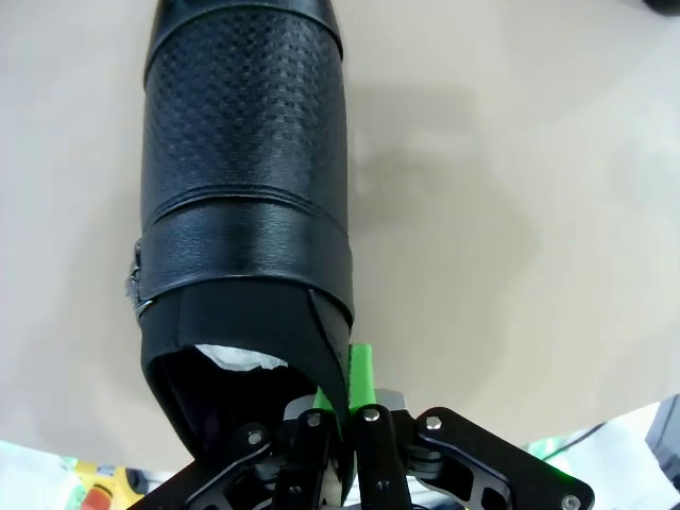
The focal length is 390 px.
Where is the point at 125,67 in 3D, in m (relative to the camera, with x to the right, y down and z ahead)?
(-0.107, -0.097, 0.153)

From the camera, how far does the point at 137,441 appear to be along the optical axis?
0.751 feet

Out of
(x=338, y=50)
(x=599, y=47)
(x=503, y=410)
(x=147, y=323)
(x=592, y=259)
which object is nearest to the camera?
(x=147, y=323)

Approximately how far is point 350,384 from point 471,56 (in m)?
0.155

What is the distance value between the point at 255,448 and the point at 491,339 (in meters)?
0.161

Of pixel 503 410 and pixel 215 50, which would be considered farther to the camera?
pixel 503 410

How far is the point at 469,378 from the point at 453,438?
140 millimetres

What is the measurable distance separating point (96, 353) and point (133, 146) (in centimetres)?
13.2

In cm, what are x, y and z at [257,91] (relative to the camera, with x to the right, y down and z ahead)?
(-2.7, -5.4, 11.3)

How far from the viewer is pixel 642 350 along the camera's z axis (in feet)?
0.730

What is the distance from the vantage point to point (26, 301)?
7.53 inches

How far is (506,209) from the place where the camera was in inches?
7.28

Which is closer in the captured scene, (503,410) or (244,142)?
(244,142)

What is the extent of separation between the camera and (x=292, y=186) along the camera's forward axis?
11.1cm

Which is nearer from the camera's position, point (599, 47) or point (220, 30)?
point (220, 30)

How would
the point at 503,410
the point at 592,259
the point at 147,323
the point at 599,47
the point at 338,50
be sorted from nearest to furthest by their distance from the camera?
the point at 147,323 → the point at 338,50 → the point at 599,47 → the point at 592,259 → the point at 503,410

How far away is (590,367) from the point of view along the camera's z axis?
22.3cm

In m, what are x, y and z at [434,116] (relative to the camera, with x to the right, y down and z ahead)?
(0.043, -0.068, 0.169)

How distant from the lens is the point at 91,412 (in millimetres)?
221

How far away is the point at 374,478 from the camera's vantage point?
0.252ft

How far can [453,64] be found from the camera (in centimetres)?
16.0

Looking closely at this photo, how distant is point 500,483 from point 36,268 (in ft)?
0.839

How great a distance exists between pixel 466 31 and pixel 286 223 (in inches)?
5.26
